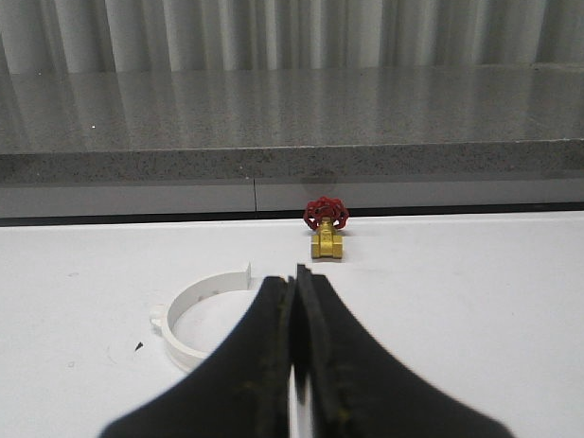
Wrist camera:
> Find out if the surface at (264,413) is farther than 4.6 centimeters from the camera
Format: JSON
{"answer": true}
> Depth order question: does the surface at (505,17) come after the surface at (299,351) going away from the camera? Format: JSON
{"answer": true}
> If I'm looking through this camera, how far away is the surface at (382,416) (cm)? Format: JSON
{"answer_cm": 6.3}
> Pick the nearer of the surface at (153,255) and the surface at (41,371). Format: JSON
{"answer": "surface at (41,371)"}
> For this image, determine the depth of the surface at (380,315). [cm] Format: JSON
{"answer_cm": 41.6}
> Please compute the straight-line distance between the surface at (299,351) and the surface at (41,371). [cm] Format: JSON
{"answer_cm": 33.5}
